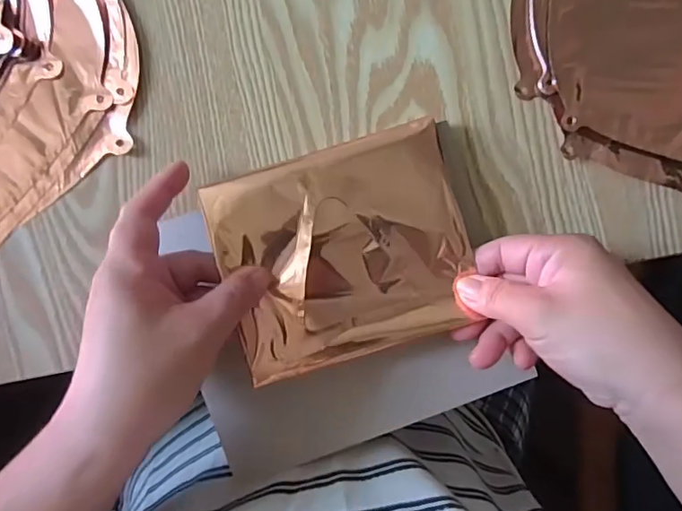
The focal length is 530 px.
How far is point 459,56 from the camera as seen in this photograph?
322 millimetres

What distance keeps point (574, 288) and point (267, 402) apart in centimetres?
18.7

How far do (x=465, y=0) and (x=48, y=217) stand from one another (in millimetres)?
284

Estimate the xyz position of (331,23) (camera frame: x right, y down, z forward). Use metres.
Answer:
(-0.006, -0.141, 0.319)

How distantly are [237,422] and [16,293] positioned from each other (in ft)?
0.497

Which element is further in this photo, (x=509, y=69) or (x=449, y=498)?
(x=509, y=69)

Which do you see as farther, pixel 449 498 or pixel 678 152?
pixel 678 152

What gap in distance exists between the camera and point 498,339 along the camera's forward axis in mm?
297

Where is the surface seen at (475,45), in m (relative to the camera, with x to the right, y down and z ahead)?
(0.082, -0.129, 0.323)

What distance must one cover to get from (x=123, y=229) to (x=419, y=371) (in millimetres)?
185

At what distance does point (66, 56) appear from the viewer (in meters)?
0.311

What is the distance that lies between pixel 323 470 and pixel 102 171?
8.70 inches

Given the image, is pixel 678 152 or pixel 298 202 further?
pixel 678 152

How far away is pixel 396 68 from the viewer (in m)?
0.321

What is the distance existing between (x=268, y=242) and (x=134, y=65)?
0.443 feet

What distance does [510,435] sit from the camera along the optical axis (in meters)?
0.503

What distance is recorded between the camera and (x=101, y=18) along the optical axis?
310 mm

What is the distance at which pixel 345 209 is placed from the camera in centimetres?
30.0

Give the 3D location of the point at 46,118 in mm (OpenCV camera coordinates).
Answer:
(-174, -81, 310)

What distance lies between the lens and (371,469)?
0.310 meters

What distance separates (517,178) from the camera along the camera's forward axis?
1.063 feet
